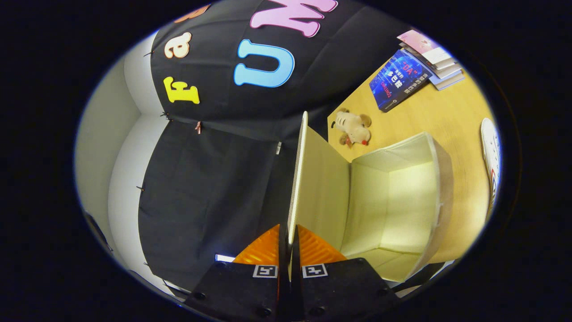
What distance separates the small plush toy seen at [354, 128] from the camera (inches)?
19.9 in
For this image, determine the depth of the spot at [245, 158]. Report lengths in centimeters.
105.8 cm
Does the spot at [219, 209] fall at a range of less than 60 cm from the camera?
No
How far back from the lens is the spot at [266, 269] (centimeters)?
6.0 cm
